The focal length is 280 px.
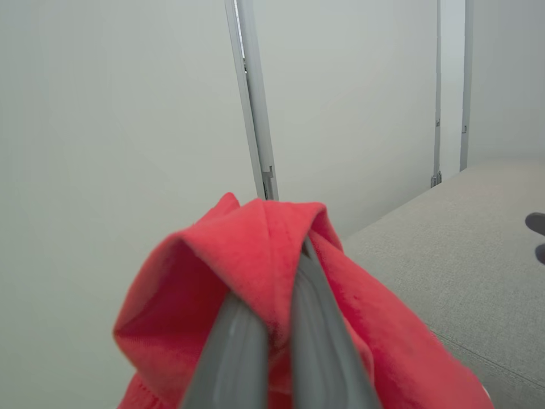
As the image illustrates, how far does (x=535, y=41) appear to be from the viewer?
866 millimetres

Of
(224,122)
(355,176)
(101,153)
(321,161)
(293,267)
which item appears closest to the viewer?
(293,267)

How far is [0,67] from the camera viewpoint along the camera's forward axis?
0.42 meters

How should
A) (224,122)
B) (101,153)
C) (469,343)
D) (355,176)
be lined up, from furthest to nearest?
1. (355,176)
2. (224,122)
3. (101,153)
4. (469,343)

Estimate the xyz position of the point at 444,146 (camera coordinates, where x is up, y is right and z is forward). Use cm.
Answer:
(29.4, 87.7, 135.3)

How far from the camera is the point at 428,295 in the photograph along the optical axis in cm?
41.6

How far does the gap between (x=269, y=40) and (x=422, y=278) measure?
0.66m

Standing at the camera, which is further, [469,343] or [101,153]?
[101,153]

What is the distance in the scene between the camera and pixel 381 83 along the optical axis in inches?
40.42

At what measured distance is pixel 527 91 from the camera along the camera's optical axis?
0.95 m

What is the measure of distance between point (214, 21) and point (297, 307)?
72.1cm

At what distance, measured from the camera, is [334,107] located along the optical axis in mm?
895

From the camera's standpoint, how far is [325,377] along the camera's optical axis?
50 millimetres

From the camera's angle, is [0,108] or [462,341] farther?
[0,108]

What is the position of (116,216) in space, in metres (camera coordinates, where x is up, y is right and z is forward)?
(-0.024, -0.316, 0.572)

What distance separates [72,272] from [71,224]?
94 millimetres

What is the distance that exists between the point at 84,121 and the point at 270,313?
1.941 feet

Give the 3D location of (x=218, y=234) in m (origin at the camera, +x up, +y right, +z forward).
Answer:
(-0.008, -0.015, 0.076)

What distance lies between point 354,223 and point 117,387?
0.89 m

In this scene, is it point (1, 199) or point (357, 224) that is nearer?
point (1, 199)

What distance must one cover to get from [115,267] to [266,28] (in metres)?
0.67

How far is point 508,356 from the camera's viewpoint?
312 millimetres

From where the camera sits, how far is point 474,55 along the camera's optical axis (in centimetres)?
107.0
